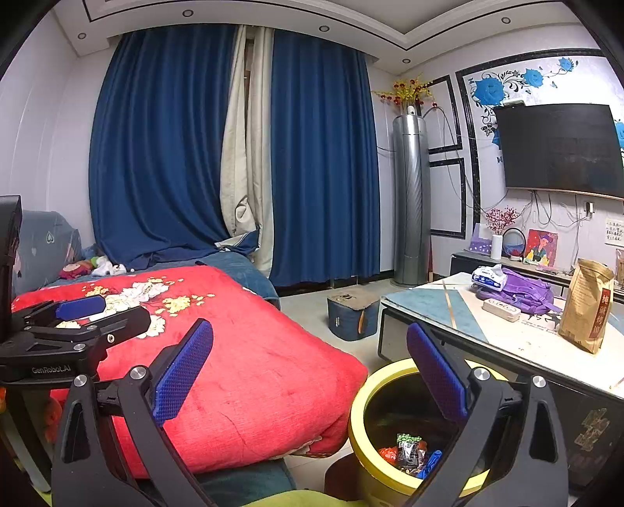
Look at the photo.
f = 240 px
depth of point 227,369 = 25.9 cm.
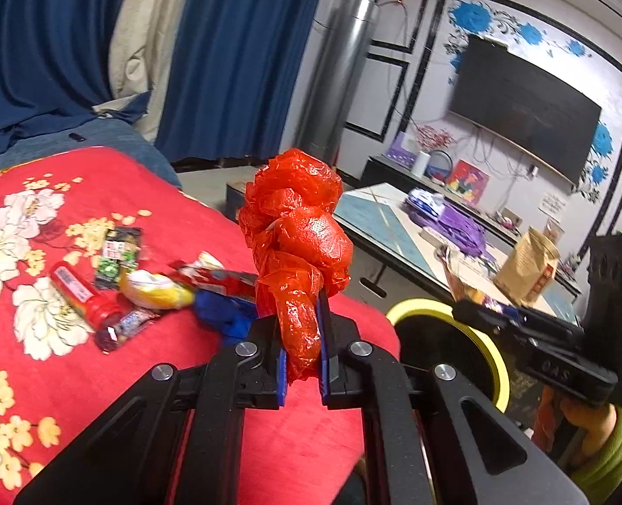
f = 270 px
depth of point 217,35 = 125.1 cm.
